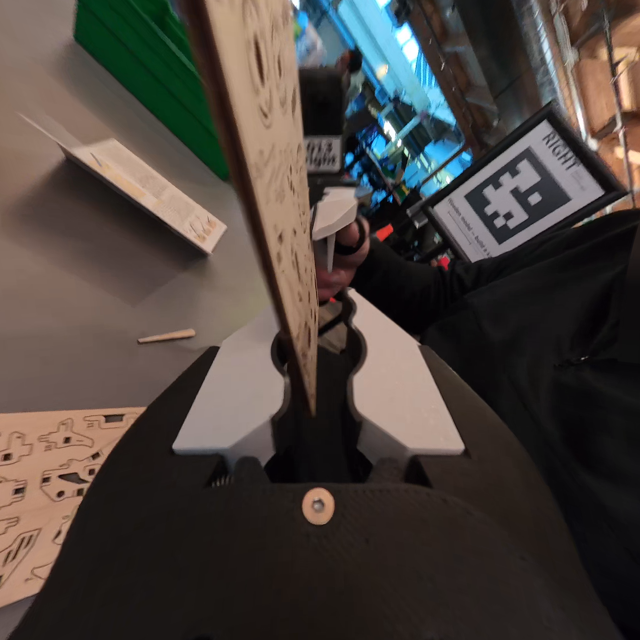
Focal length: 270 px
3D dist the surface at (x=310, y=500) to the surface at (x=580, y=549)	30 centimeters
sensor-to-surface at (x=108, y=592) distance	4 centimeters
range the surface at (x=508, y=2) to the surface at (x=501, y=71)	62 centimeters
the surface at (x=580, y=549) camera depth	21 centimeters
